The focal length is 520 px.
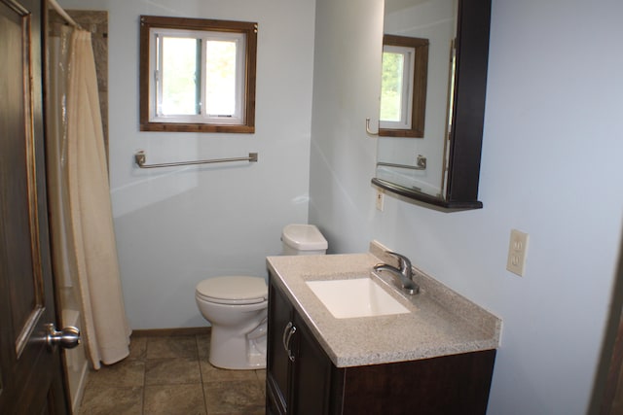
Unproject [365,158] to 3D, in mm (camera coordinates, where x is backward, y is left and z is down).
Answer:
(-2518, -260, -234)

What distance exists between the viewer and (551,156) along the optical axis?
52.7 inches

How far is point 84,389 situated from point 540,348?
7.84ft

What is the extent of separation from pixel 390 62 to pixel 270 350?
132 centimetres

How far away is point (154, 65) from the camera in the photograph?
324 centimetres

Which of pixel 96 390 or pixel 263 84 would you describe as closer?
pixel 96 390

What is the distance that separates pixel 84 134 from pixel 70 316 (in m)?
0.98

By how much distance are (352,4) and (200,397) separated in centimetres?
219

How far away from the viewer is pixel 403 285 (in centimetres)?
193

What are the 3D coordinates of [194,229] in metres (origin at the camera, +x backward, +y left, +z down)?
(-3.44, 0.77, 0.15)

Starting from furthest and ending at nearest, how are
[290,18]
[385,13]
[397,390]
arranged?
[290,18] > [385,13] > [397,390]

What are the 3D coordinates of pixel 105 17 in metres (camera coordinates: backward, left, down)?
(-3.10, 1.22, -1.12)

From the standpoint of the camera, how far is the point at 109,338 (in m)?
3.05

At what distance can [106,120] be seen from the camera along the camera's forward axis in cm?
318

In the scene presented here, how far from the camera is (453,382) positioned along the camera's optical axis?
1542 mm

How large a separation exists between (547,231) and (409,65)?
2.80ft

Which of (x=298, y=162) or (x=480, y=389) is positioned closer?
(x=480, y=389)

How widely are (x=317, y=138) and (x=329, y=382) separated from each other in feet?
6.84

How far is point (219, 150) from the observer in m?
3.38

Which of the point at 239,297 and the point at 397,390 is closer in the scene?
the point at 397,390

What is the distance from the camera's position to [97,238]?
9.72ft

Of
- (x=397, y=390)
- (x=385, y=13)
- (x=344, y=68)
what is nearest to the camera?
(x=397, y=390)

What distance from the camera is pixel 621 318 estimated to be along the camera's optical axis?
77 cm
